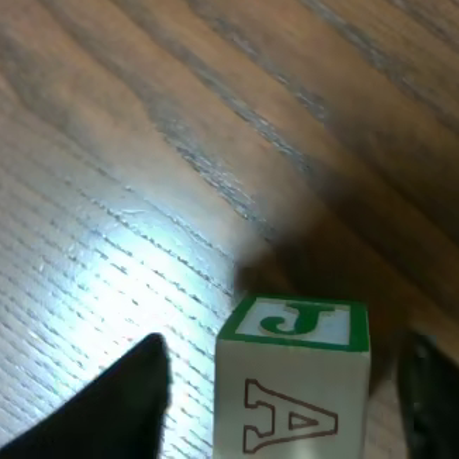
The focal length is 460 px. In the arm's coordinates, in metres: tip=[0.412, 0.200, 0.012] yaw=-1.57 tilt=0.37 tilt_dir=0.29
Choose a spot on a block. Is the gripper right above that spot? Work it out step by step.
Block: pixel (293, 383)
Where the gripper would land: (273, 371)
Offset right in the image ≈ 0.005 m
Offset up in the image ≈ 0.005 m (as if seen from straight overhead; perspective puts the point's pixel below the landing spot)
Image right, in the arm's axes = (cos(yaw), sin(yaw)) = (cos(-1.57), sin(-1.57)) = (0.001, -1.000)
Image up, in the arm's axes = (-sin(yaw), cos(yaw)) = (1.000, 0.001)
Move = offset right × image right + offset up × image up = 0.005 × (0.001, -1.000) + 0.005 × (1.000, 0.001) = (0.005, -0.005) m
New position = tip + move = (0.412, 0.200) + (0.005, -0.005) = (0.417, 0.195) m
Length of the move = √(0.005² + (-0.005)²) = 0.007 m
Lined up (within 0.02 m)? 0.007 < 0.02, so yes
